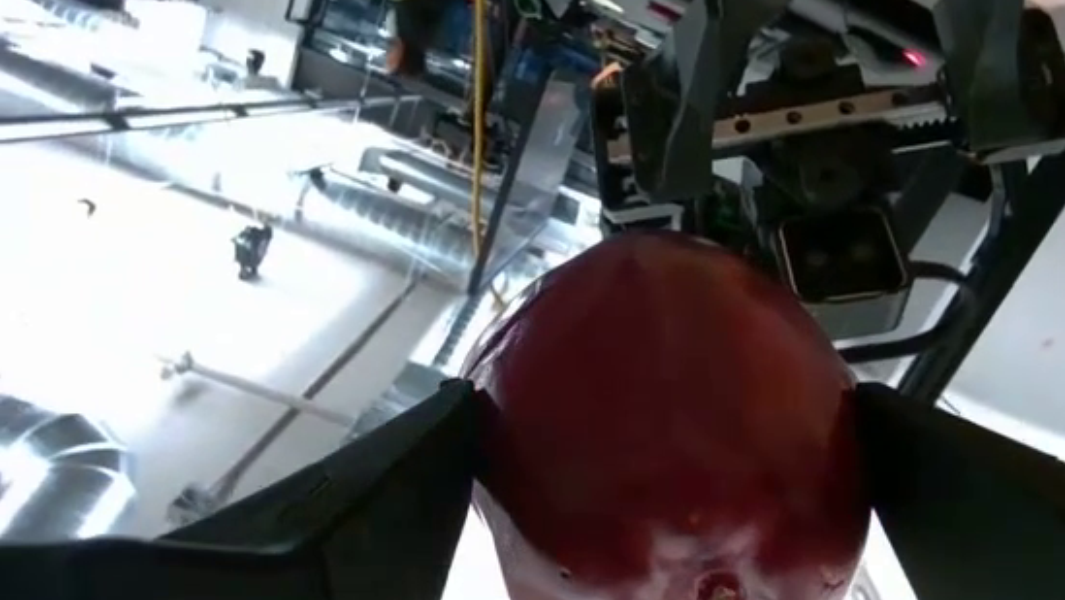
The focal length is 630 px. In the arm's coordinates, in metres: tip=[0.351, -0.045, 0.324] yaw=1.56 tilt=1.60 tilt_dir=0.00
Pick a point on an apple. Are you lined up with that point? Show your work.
Apple: pixel (668, 432)
Spot straight below the gripper: (724, 313)
Gap right in the picture ~ -0.005 m
Gap up in the picture ~ 0.019 m, ignoring height (the point only appears below the landing spot because of the viewpoint)
Picture right, in the arm's axes = (cos(yaw), sin(yaw)) = (cos(1.56), sin(1.56)) = (0.011, 1.000)
Picture up, in the arm's axes = (-sin(yaw), cos(yaw)) = (-1.000, 0.011)
Move = gap right * picture right + gap up * picture up = -0.005 * (0.011, 1.000) + 0.019 * (-1.000, 0.011) = (-0.019, -0.005) m
Goal = tip + move = (0.351, -0.045) + (-0.019, -0.005) = (0.332, -0.050) m
Distance to move = sqrt((-0.019)**2 + (-0.005)**2) = 0.01965 m
Lined up (within 0.02 m)? 0.01965 < 0.02, so yes
